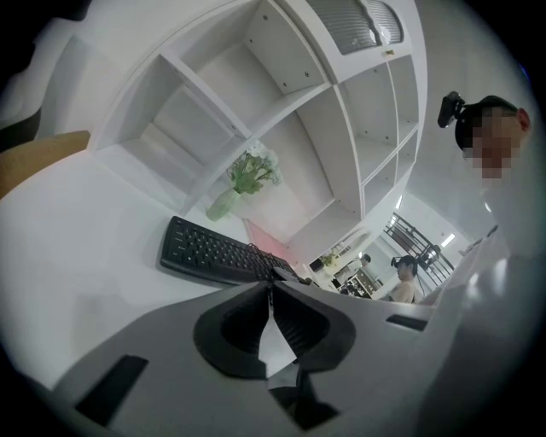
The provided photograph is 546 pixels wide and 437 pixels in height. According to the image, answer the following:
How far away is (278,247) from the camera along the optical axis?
2.393ft

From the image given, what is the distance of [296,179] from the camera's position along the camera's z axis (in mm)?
625

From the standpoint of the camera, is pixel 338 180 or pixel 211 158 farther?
pixel 338 180

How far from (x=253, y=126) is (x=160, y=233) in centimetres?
31.9

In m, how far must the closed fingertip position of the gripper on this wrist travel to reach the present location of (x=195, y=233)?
0.226

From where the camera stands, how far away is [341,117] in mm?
277

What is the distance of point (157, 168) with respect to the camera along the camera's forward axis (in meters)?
0.292

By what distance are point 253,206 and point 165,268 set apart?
1.584 ft

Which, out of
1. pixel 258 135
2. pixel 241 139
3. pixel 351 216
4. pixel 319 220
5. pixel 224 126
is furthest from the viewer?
pixel 319 220

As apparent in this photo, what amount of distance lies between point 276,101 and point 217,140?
0.249 metres

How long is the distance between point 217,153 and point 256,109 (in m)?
0.205

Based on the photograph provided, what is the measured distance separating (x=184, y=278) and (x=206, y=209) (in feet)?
0.882

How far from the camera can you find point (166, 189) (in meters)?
0.281

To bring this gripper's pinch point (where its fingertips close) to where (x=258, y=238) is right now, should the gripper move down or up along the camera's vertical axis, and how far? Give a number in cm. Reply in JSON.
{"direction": "down", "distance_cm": 4.1}

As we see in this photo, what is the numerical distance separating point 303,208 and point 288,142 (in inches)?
15.40

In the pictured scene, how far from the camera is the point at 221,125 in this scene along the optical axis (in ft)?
1.207

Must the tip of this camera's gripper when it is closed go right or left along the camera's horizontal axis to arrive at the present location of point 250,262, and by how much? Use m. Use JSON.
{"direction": "left", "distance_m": 0.065}

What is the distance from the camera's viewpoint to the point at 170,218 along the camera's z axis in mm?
246

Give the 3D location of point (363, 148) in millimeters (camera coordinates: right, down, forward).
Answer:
(471, -360, 523)

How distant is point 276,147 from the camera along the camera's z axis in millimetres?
493

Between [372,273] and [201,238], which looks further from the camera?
[372,273]

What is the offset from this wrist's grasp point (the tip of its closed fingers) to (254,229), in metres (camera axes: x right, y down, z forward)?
(-0.091, -0.001, 0.523)

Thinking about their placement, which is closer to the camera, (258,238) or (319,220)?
(258,238)

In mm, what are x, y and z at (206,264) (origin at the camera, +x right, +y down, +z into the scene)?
(-124, 87, 222)

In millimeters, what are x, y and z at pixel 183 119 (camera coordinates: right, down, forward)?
(-284, -325, 307)

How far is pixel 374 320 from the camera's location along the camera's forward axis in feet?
0.128

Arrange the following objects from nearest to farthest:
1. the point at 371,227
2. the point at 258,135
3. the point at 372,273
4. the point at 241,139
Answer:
the point at 258,135 → the point at 241,139 → the point at 371,227 → the point at 372,273
